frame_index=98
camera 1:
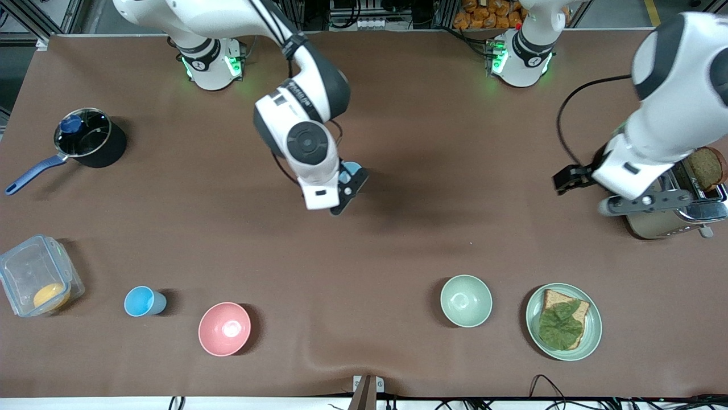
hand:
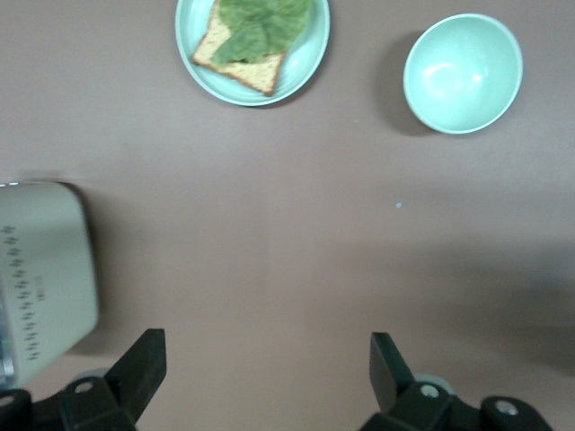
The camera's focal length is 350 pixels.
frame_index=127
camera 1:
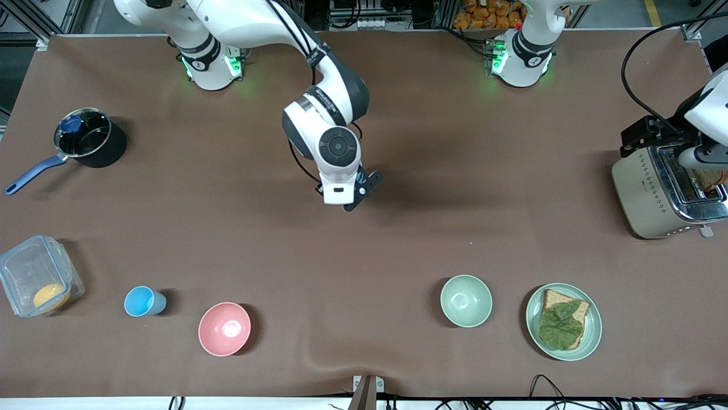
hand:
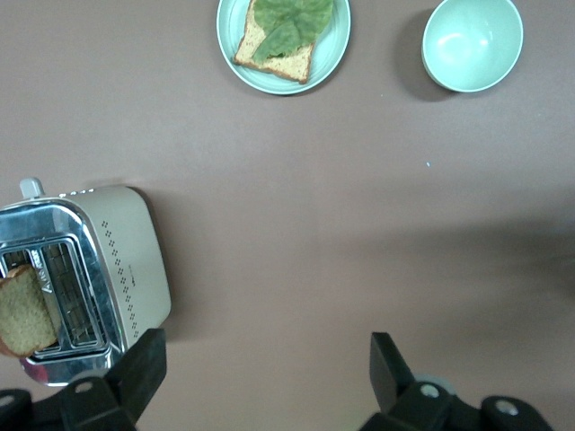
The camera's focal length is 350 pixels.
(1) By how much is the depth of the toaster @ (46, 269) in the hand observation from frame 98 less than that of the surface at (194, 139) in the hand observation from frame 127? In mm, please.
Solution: 129 mm
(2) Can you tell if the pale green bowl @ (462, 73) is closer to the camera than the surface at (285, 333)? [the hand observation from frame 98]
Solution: yes
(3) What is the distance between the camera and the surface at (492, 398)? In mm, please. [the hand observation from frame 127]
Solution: 101 mm
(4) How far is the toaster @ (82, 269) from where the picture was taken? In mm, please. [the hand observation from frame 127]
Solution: 429 mm
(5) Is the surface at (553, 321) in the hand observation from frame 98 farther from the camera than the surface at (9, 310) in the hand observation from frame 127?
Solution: yes
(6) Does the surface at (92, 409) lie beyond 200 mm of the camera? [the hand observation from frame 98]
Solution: no
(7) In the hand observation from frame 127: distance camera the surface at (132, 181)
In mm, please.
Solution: 586 mm
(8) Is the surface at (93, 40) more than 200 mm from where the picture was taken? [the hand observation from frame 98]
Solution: yes
